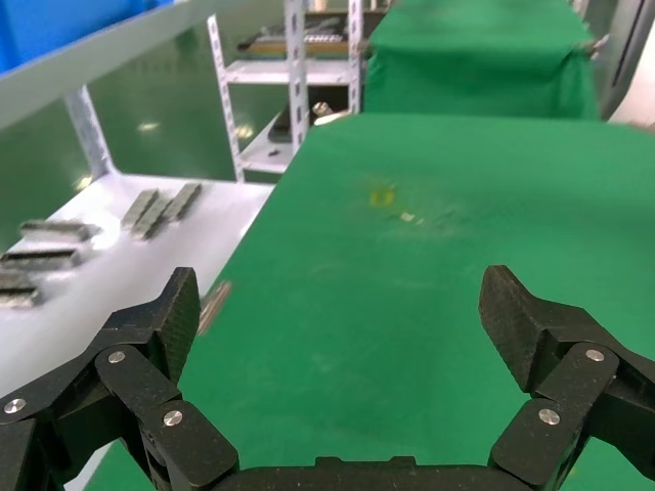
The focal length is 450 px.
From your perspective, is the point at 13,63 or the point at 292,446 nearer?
the point at 13,63

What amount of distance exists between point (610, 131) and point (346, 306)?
608mm

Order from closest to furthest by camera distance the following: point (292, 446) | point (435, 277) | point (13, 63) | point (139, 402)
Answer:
point (139, 402) < point (13, 63) < point (292, 446) < point (435, 277)

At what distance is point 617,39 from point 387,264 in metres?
1.81

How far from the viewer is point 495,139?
2.508ft

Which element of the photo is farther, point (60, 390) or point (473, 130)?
point (473, 130)

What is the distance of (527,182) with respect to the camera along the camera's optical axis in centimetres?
65.7

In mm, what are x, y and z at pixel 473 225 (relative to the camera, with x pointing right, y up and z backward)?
(186, 26, -580)

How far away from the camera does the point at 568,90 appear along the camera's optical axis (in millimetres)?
1268

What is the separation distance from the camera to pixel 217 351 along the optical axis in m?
0.42

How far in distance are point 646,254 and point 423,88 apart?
39.64 inches

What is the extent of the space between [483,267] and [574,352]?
428 mm

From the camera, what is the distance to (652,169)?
2.197 feet

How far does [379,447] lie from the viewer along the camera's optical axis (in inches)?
13.75

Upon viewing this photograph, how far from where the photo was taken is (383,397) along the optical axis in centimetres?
38.4

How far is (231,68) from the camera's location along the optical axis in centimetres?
156.6

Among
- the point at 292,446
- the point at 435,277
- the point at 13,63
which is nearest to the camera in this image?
the point at 13,63

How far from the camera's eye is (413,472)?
7.1 cm

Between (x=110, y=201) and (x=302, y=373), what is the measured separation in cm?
65.9

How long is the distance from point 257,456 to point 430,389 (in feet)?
0.51

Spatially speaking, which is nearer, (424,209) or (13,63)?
(13,63)

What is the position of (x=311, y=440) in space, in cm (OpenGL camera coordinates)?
(-1.3, -15.6, -35.3)

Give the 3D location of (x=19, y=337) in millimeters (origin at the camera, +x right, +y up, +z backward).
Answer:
(-428, -128, -594)
